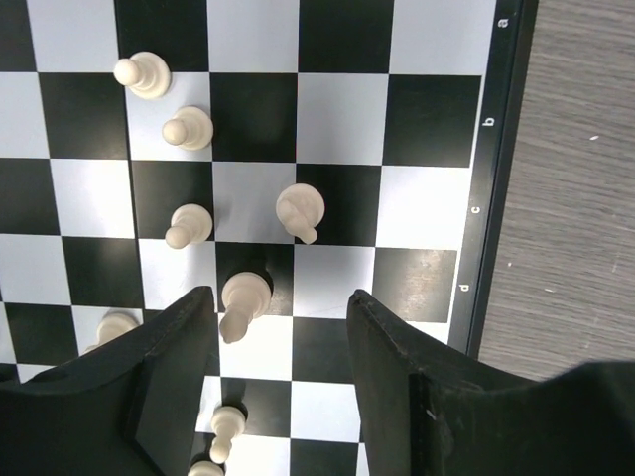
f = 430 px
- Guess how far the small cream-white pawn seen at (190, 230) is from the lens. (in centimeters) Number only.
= 15.2
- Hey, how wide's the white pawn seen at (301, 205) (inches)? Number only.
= 0.7
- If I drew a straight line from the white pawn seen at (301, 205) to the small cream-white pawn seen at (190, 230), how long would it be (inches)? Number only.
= 1.6
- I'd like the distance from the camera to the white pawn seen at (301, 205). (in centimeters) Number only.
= 14.9
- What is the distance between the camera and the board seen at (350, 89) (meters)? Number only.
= 0.150
